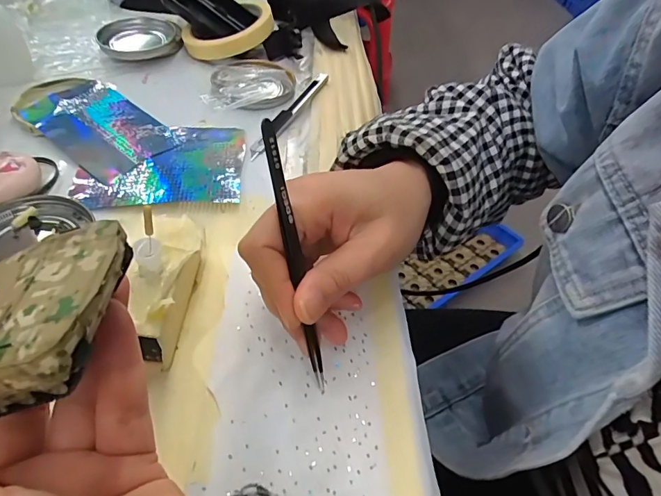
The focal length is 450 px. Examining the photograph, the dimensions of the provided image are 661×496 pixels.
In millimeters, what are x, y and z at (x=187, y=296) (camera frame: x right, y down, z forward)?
(-85, 29, 258)

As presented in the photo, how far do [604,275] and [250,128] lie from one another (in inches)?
11.08

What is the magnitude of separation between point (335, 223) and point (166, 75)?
1.038ft

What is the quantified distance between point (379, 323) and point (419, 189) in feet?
0.261

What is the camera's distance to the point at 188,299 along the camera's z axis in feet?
0.843

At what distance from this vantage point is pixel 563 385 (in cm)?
24.7

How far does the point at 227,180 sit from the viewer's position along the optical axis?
0.328 metres

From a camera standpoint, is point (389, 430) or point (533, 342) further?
point (533, 342)

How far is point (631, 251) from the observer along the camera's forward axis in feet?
0.713

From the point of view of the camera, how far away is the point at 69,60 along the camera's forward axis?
1.402 feet

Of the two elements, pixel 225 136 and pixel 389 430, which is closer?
pixel 389 430

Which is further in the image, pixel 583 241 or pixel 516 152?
pixel 516 152

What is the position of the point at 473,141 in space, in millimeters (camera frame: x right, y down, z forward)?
(87, -65, 281)

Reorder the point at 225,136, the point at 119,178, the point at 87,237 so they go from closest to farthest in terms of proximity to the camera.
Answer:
the point at 87,237 < the point at 119,178 < the point at 225,136

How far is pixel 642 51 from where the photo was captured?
245mm

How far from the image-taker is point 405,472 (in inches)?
8.14

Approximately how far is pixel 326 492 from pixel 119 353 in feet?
0.376

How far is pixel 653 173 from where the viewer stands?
216mm

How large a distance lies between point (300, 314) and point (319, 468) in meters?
0.072

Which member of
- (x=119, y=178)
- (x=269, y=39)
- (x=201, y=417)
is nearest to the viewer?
(x=201, y=417)

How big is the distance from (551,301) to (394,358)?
0.096 m

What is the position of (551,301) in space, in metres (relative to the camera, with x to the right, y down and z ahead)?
(0.124, 0.030, 0.263)

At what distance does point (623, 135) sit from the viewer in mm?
228
